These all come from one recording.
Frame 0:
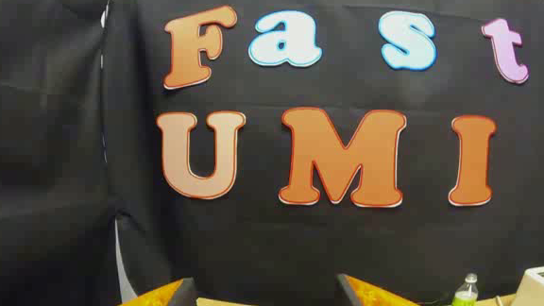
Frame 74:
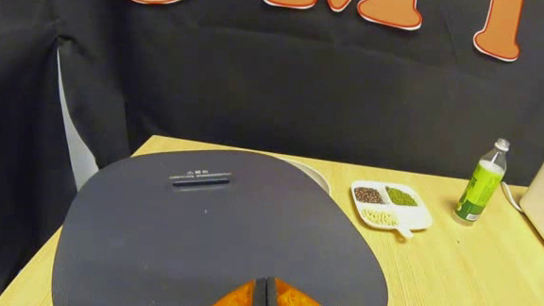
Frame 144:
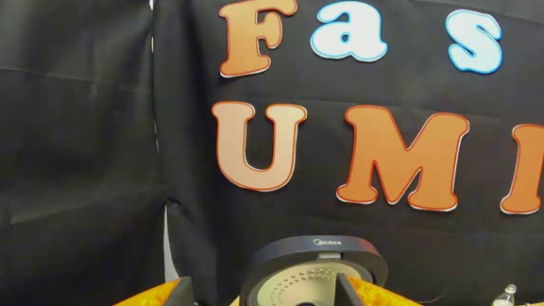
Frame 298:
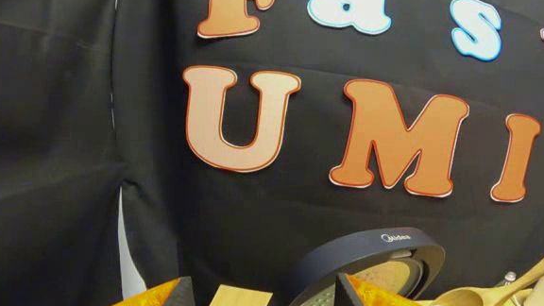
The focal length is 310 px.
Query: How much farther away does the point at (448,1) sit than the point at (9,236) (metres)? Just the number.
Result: 0.268
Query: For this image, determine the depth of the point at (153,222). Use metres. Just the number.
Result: 0.938
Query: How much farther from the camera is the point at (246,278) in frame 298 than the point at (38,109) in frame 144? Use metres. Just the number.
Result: 0.292
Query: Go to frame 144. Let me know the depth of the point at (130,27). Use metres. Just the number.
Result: 0.944
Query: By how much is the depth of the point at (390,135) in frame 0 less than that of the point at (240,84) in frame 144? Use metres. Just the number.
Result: 0.151
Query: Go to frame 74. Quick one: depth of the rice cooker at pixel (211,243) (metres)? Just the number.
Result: 0.170
